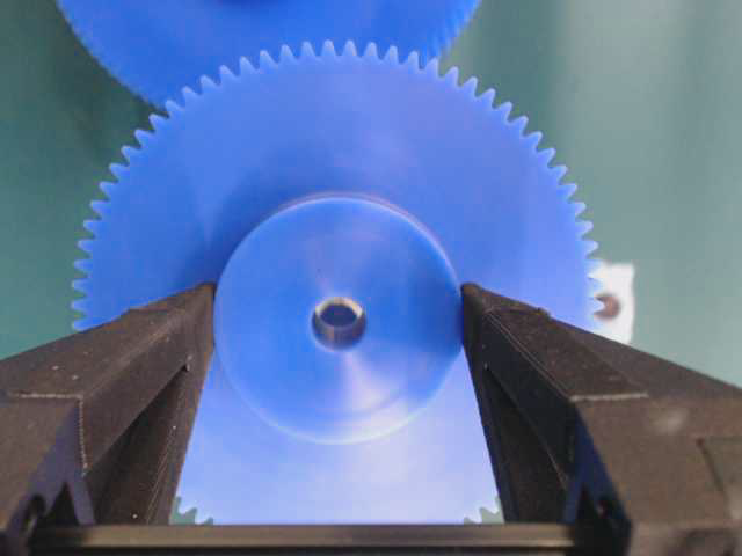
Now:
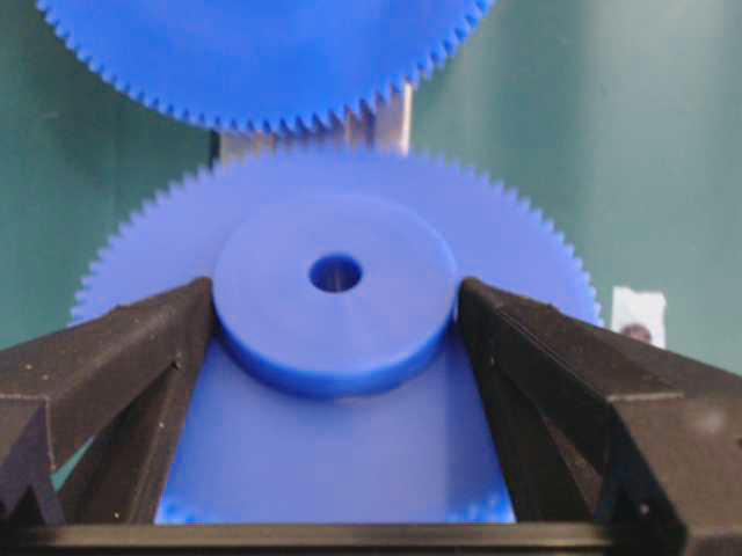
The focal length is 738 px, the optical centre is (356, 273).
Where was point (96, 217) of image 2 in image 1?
hidden
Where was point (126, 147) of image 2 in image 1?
hidden
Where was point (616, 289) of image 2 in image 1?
hidden
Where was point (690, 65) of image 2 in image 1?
[647, 174]
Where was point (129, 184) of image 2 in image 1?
hidden
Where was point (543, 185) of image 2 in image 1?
hidden
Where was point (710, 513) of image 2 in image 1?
on the gripper
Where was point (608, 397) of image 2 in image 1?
on the gripper
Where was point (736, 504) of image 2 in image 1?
on the gripper
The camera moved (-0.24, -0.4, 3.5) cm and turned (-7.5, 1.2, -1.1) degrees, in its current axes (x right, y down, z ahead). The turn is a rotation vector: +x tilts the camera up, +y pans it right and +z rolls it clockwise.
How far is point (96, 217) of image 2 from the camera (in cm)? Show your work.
Same point in image 1: hidden, so can't triangulate
Estimated depth ≈ 24.9 cm
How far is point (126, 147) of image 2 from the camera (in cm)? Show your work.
Same point in image 1: hidden, so can't triangulate
Estimated depth ≈ 24.5 cm
